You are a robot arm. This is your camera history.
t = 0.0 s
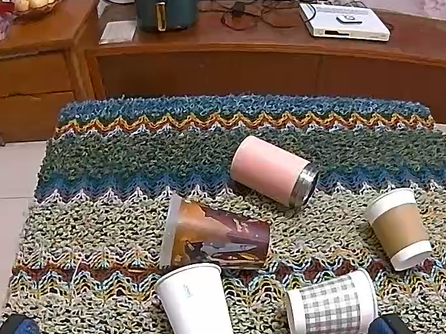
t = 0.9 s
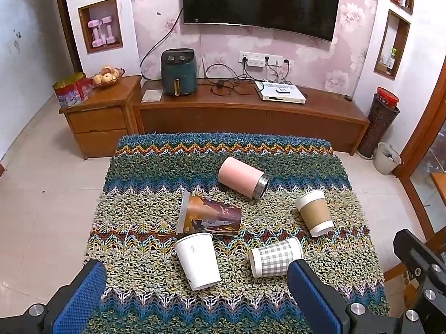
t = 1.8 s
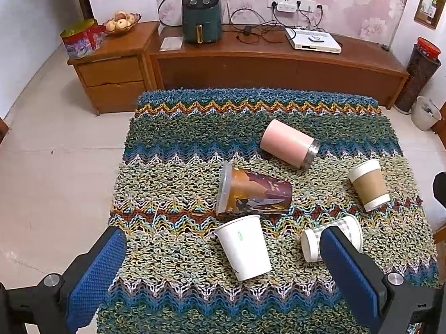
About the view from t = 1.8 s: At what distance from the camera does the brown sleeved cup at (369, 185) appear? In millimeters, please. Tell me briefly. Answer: 372 millimeters from the camera.
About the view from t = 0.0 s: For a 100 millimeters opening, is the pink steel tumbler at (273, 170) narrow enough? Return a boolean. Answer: true
